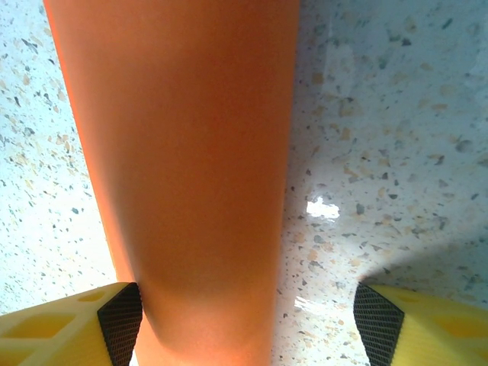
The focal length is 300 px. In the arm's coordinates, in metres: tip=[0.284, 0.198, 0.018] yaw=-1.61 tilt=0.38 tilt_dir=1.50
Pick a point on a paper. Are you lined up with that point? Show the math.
Paper: pixel (190, 152)
Going straight down, the gripper lands at: (249, 296)
Offset right in the image ≈ -0.010 m
Offset up in the image ≈ 0.050 m
Image right, in the arm's axes = (cos(yaw), sin(yaw)) = (cos(-1.61), sin(-1.61)) = (-0.039, -0.999)
Image up, in the arm's axes = (-sin(yaw), cos(yaw)) = (0.999, -0.039)
Move = offset right × image right + offset up × image up = -0.010 × (-0.039, -0.999) + 0.050 × (0.999, -0.039) = (0.050, 0.008) m
Goal = tip + move = (0.284, 0.198) + (0.050, 0.008) = (0.334, 0.206) m
Distance to move = √(0.050² + 0.008²) = 0.051 m
Lined up (within 0.02 m)? 0.051 ≥ 0.02, so no
